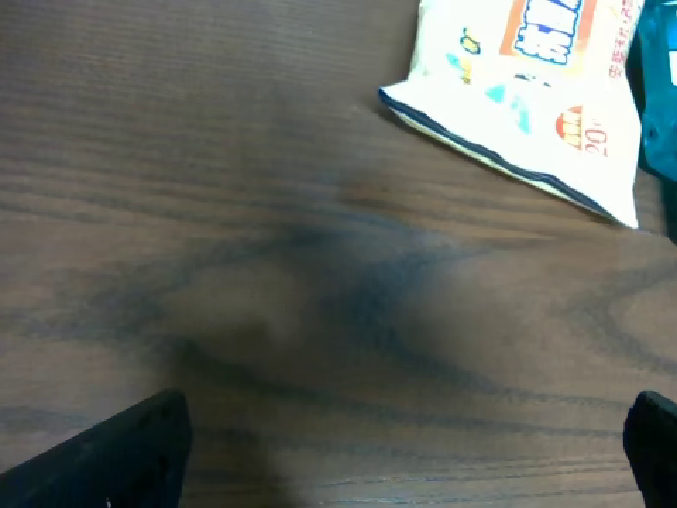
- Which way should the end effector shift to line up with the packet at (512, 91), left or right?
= right
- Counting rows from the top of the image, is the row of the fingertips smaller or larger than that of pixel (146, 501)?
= smaller
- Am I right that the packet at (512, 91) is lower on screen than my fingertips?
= no
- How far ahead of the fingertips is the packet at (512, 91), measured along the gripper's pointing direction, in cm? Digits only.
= 15.0
